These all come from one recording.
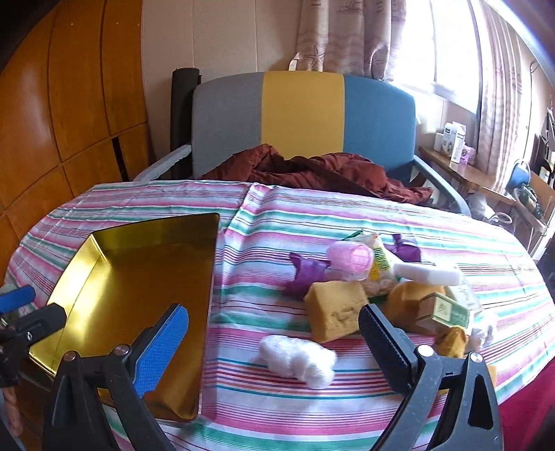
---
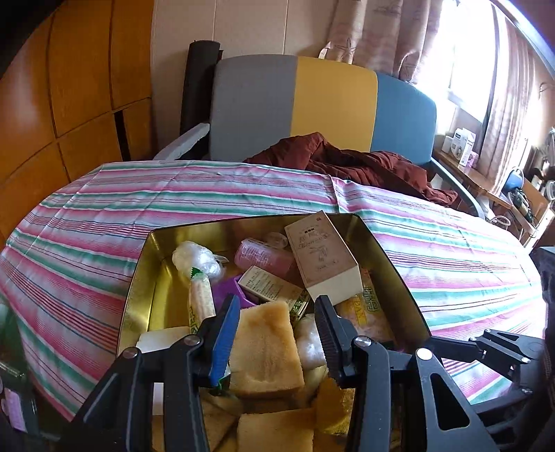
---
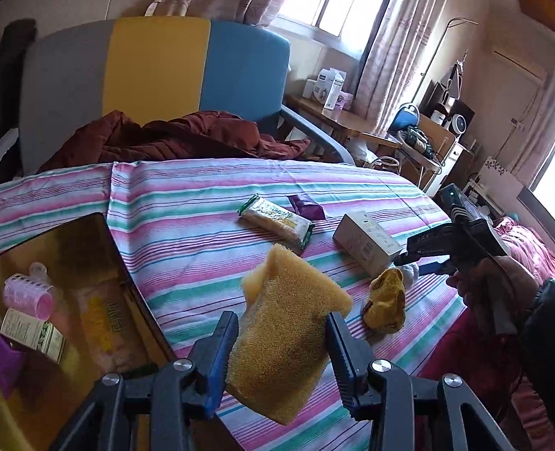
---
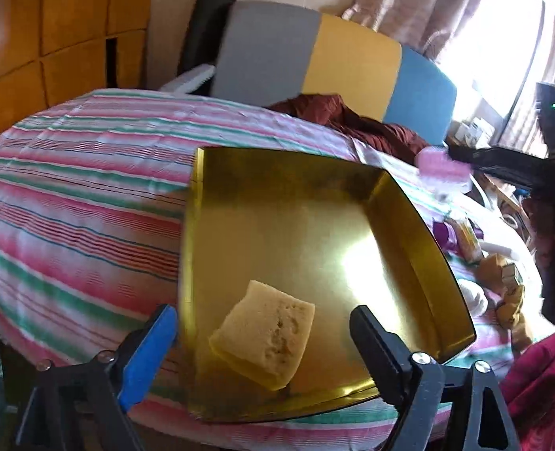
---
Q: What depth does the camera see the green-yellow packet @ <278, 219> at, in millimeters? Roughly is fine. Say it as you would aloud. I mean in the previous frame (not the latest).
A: three hundred sixty-five millimetres
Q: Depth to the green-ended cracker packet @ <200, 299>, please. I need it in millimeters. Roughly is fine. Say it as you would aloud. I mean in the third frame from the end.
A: one hundred seventy millimetres
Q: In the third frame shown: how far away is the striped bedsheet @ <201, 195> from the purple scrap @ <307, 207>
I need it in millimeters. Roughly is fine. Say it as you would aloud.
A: one hundred seventy millimetres
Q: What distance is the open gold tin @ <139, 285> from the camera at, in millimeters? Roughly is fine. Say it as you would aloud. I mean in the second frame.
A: one hundred eighty-nine millimetres
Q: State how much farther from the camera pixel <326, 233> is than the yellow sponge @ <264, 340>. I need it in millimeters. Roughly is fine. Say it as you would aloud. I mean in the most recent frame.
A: one hundred forty millimetres
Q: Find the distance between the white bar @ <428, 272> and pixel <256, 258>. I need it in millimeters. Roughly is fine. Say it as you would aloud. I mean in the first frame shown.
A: two hundred twenty-nine millimetres
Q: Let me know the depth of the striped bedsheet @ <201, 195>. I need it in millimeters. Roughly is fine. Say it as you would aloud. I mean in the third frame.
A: three hundred eighty-six millimetres
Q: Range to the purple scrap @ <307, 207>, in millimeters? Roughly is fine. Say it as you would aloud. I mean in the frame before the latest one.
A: four hundred one millimetres
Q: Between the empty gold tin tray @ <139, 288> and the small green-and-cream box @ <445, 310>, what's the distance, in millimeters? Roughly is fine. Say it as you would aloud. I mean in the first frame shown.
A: three hundred ninety-one millimetres
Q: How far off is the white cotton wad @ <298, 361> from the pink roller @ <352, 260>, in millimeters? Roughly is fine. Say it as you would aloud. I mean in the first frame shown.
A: one hundred twenty-nine millimetres
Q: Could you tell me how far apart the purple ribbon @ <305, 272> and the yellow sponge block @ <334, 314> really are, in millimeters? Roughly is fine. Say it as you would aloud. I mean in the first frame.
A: sixty-seven millimetres
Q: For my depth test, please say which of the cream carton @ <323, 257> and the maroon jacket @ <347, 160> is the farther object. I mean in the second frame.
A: the maroon jacket
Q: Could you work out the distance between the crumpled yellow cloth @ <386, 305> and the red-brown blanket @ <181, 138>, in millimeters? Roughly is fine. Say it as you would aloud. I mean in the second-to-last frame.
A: five hundred thirty-one millimetres
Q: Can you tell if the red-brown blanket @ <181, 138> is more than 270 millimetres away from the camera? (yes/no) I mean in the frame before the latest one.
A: yes
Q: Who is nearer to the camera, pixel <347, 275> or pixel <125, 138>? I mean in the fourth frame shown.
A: pixel <347, 275>
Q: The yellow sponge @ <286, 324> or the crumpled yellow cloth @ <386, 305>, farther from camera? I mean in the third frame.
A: the crumpled yellow cloth
